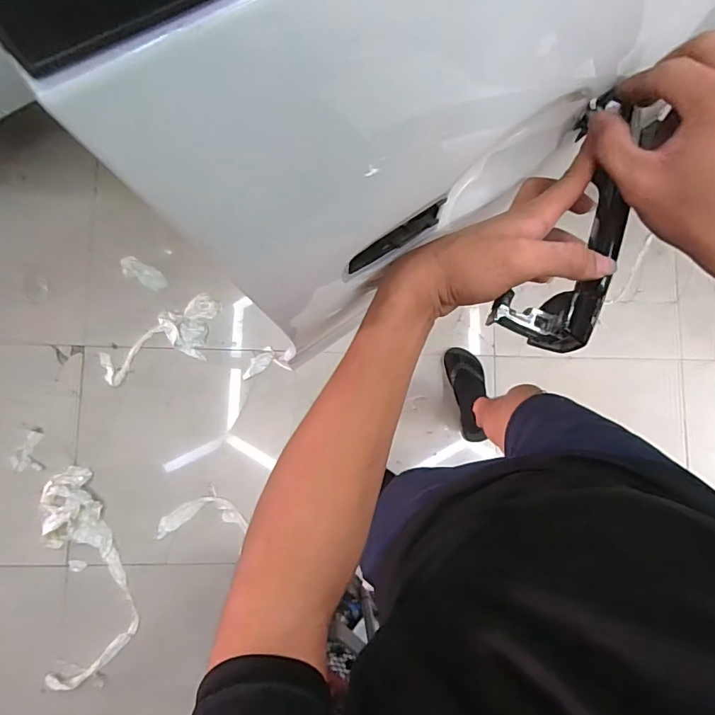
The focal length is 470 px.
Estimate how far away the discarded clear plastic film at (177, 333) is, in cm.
132.5
